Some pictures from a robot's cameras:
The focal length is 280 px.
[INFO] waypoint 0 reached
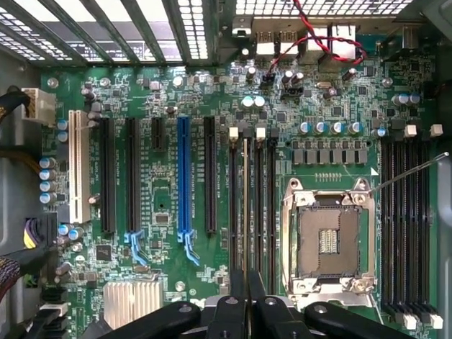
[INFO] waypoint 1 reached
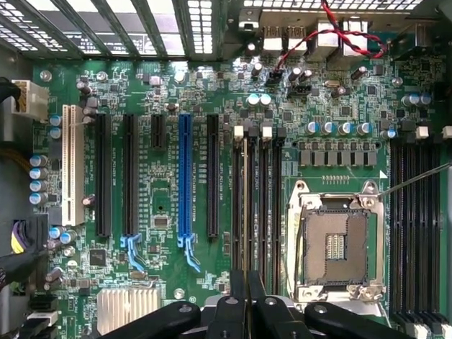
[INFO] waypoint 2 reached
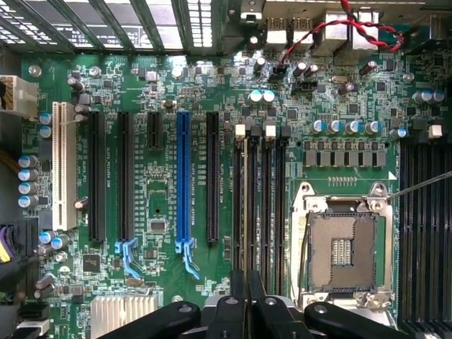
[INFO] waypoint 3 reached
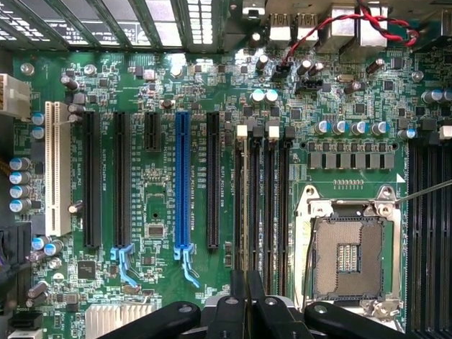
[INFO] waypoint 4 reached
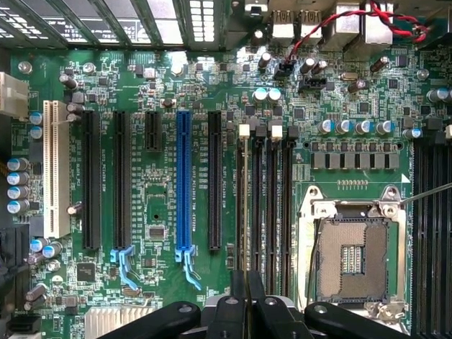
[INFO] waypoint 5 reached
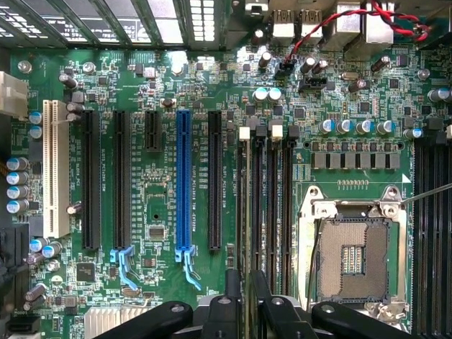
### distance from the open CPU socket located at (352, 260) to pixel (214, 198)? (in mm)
I get 105 millimeters.

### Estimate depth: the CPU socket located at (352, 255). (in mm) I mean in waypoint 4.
196 millimeters or so.

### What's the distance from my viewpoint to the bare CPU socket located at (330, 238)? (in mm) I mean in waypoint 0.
Maybe 230 millimeters.

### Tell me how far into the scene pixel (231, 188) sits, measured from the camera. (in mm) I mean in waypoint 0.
Somewhere near 227 millimeters.

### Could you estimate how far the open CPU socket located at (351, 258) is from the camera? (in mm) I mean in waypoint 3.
Depth: 200 millimeters.

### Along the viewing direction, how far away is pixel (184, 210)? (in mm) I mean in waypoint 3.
Estimated at 189 millimeters.

